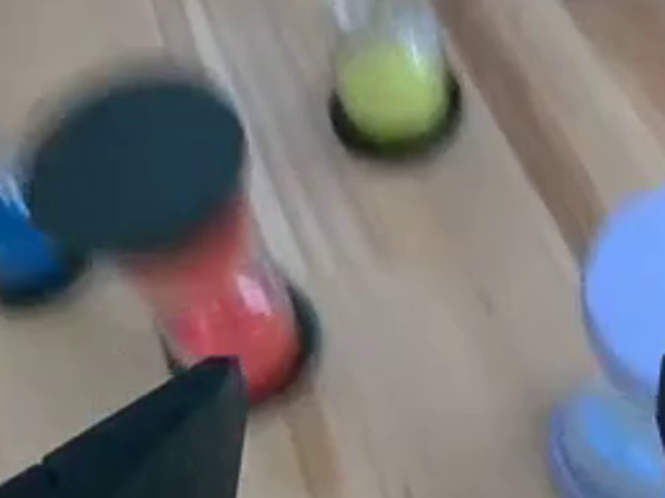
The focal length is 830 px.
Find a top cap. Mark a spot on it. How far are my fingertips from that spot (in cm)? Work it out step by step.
Where the fingertips would meet: at (469, 382), depth ≈ 10.9 cm
Top cap: at (142, 152), depth ≈ 16.9 cm
Ahead = object depth − fingertip depth = 16.9 − 10.9 = 6.0 cm
Right of the fingertips ≈ -6.1 cm
Down from the fingertips ≈ -3.6 cm
Distance = √(ahead² + right² + down²) = √(6.0² + (-6.1)² + (-3.6)²) = 9.3 cm
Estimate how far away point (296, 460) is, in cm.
23.4
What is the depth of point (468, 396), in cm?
23.9
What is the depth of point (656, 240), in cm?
14.9
